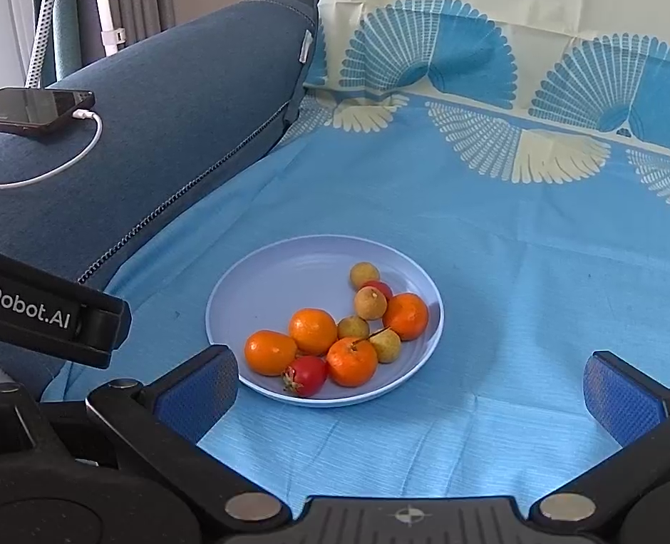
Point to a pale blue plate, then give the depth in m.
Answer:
(269,291), 0.483 m

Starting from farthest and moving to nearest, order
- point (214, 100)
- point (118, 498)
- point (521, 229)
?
point (214, 100), point (521, 229), point (118, 498)

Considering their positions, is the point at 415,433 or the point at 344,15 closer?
the point at 415,433

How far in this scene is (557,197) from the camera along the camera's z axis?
0.589 metres

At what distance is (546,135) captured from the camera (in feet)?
2.222

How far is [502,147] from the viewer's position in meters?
0.664

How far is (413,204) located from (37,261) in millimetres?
399

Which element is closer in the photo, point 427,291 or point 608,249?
point 427,291

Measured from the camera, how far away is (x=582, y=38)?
2.060 ft

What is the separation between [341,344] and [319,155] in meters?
0.340

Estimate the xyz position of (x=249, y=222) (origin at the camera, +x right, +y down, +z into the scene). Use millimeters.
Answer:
(-95, -54, 583)

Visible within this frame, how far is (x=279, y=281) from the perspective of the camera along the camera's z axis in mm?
495

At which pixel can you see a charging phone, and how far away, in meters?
[30,110], 0.443 meters

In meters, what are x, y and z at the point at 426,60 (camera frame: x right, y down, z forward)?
(0.127, -0.304, 0.717)

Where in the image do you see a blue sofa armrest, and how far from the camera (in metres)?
(176,106), 0.555 metres

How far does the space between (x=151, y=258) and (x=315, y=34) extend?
44.9 centimetres

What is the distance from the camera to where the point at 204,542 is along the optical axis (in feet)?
0.182

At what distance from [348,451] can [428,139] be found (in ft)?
1.481

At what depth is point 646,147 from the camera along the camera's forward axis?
0.652 meters

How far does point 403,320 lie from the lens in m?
0.428
